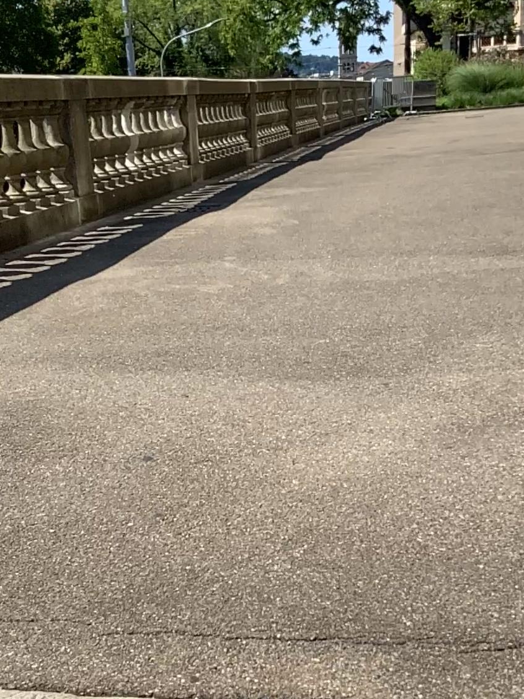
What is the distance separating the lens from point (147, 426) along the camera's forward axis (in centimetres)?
289

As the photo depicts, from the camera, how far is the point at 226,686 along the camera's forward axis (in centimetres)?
156

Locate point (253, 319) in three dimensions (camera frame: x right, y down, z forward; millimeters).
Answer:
(-32, -123, 4145)

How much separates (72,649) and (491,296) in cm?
299

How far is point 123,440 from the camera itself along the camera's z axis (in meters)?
2.78

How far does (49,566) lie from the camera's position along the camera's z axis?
6.68 ft

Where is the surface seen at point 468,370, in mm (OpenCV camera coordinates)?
(677, 71, 3240)

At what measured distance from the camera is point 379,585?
1880mm

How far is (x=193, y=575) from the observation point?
1966mm

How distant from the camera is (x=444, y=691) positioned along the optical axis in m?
1.50

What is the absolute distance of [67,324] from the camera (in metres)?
4.29

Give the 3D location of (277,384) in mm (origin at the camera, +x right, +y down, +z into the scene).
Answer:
(50, 115, 3211)

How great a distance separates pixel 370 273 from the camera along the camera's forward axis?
4.94m
